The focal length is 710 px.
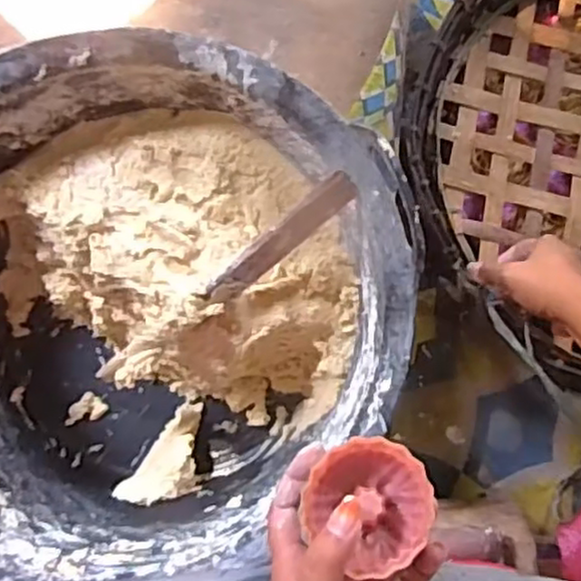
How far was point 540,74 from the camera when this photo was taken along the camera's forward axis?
677mm

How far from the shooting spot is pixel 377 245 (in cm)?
54.7

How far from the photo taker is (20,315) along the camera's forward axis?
2.353ft

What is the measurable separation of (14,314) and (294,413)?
0.903 feet

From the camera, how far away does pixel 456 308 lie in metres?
0.68

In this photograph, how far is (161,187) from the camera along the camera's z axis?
24.03 inches

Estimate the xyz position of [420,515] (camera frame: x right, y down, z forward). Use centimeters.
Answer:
(6.5, 10.9, 34.6)

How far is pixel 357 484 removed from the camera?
35.9 centimetres

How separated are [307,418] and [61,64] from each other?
1.145 feet

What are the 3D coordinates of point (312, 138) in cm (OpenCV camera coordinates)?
(2.1, -12.0, 56.2)

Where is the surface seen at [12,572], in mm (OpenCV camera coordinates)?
(-185, 193, 536)

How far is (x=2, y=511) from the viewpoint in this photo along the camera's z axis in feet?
1.93

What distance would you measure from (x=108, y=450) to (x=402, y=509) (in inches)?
15.96

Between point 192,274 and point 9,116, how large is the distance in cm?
18.5

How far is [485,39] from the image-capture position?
0.68 metres

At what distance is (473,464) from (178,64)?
17.40 inches

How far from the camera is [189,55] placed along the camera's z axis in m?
0.56
